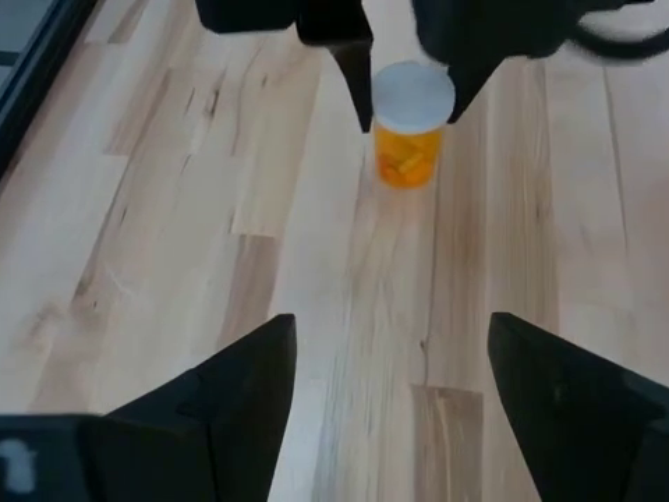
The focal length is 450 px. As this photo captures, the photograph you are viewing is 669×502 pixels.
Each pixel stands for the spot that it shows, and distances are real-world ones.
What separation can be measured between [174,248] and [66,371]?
0.319 ft

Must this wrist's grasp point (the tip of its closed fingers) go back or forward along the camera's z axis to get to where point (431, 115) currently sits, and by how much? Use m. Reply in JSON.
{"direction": "forward", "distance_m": 0.118}

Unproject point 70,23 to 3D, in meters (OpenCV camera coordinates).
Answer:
(-0.231, -0.200, 0.406)

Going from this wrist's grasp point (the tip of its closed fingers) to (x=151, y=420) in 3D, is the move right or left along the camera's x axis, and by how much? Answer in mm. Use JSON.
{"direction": "left", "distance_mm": 39}

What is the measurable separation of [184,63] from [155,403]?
14.93 inches

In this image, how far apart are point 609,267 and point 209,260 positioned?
0.836ft

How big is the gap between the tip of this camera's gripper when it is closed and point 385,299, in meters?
0.170

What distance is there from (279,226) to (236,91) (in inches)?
5.18

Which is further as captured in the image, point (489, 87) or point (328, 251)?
point (489, 87)

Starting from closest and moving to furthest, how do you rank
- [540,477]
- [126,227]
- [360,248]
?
[540,477], [360,248], [126,227]

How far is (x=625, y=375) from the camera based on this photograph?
7.0 cm

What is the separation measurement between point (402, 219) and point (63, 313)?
8.93 inches

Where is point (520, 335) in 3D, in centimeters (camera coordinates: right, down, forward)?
(3.7, 1.7, 8.8)

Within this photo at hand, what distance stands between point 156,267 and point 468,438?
8.64 inches

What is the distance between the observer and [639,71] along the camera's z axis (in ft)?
1.098

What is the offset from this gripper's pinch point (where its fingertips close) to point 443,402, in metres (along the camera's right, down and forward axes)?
(0.046, 0.064, 0.139)

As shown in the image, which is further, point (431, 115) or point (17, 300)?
point (17, 300)

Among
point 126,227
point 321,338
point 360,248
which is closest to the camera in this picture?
point 321,338

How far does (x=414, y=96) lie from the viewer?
23.1 cm

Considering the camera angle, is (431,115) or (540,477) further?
(431,115)

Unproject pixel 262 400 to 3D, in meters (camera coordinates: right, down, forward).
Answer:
(-0.013, 0.027, 0.081)

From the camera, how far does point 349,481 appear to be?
0.774 feet

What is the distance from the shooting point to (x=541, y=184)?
0.301 metres

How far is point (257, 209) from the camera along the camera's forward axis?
0.314m

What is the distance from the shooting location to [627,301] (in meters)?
0.261

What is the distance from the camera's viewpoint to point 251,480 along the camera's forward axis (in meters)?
0.077

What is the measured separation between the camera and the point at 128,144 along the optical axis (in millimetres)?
350
